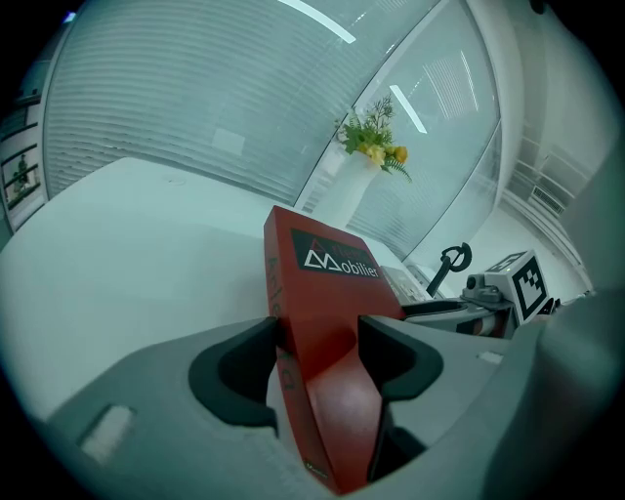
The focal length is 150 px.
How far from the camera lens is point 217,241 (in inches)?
8.21

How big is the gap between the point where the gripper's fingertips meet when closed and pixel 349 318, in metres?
0.02

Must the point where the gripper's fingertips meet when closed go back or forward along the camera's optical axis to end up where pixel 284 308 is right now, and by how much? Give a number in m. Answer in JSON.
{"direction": "back", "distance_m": 0.022}

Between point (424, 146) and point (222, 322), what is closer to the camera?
point (222, 322)

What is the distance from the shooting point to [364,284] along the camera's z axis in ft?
0.43

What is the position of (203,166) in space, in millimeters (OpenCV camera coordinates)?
(-308, -228, 324)

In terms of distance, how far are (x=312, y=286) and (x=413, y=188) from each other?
2.779 ft

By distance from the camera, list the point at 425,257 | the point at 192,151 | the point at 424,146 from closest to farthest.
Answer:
the point at 192,151, the point at 424,146, the point at 425,257

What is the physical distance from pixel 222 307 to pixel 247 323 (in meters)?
0.11

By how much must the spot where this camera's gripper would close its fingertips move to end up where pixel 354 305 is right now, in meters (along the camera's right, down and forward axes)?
(0.024, -0.008, 0.001)

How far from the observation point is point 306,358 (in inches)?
2.81

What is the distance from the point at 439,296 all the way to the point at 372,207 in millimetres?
1153

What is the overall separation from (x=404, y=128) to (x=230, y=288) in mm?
757

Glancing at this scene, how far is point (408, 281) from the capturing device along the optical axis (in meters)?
0.42

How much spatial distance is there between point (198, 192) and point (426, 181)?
38.93 inches

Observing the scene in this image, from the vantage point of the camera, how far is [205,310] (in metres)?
0.13

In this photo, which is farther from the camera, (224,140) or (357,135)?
(224,140)

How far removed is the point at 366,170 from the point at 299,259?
0.896 ft

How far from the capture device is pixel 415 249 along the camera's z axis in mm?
1112

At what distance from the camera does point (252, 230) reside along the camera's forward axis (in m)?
0.28

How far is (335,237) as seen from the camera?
0.15 m

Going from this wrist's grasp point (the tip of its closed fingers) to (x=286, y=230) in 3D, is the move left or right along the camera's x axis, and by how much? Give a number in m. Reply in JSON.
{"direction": "left", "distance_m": 0.031}

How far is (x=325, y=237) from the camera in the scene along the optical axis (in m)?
0.14

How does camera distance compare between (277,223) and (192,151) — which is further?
(192,151)

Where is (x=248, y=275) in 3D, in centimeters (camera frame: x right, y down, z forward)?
(-9.3, 4.0, 19.7)

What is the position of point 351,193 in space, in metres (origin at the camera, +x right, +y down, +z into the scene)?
(0.081, -0.120, 0.309)

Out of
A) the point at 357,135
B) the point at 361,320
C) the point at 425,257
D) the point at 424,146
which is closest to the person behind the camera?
the point at 361,320
